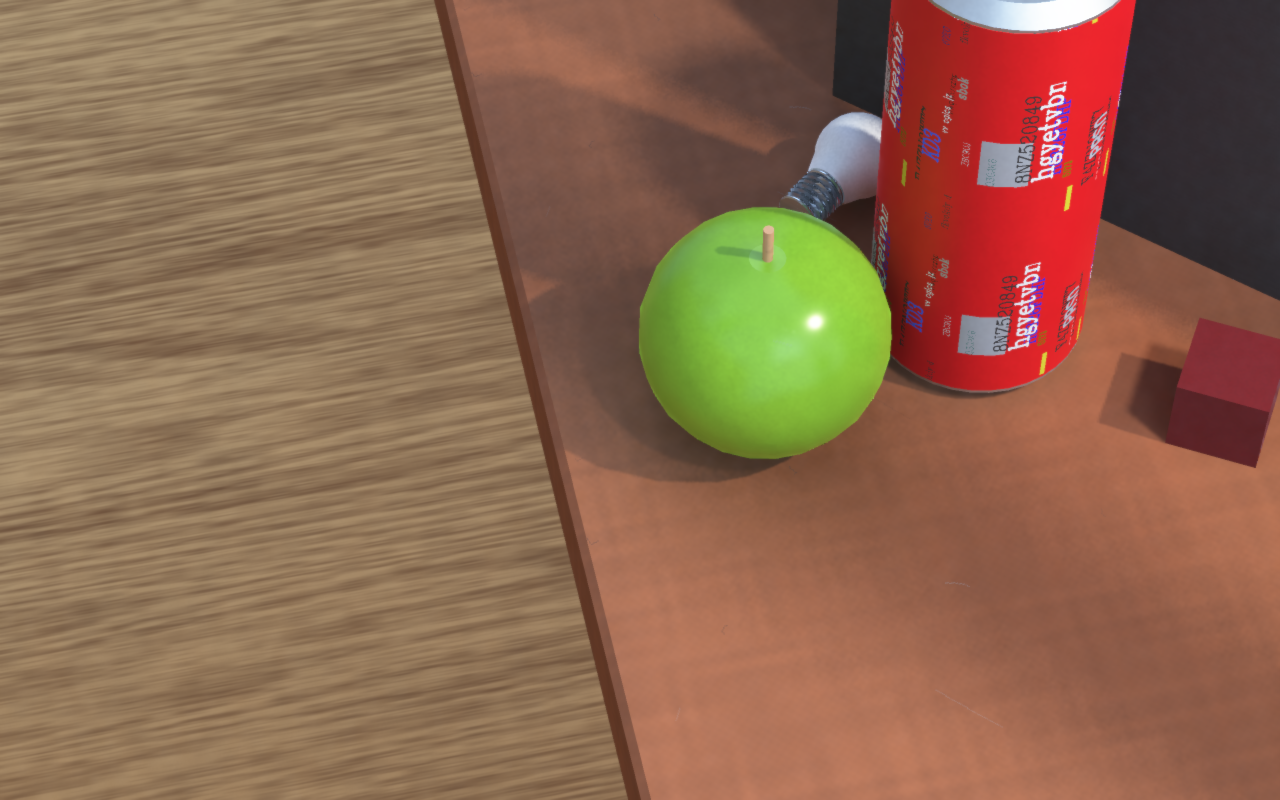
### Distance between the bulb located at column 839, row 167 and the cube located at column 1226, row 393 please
11.6 cm

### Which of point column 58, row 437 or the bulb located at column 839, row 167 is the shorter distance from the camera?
the bulb located at column 839, row 167

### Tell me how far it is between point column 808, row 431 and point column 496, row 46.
16.9 cm

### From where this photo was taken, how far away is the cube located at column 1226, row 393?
75.2 cm

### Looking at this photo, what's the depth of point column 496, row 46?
85.2 cm

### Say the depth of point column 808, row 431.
74.1 cm

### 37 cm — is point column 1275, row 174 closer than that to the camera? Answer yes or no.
no

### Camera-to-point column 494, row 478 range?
170.6 cm

